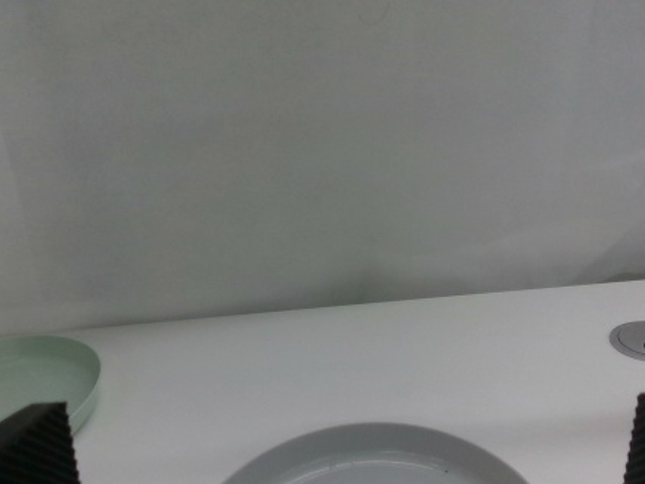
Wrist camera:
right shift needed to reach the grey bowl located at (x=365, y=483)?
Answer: yes
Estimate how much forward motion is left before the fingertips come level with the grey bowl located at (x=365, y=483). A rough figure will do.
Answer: Approximately 0.22 m.
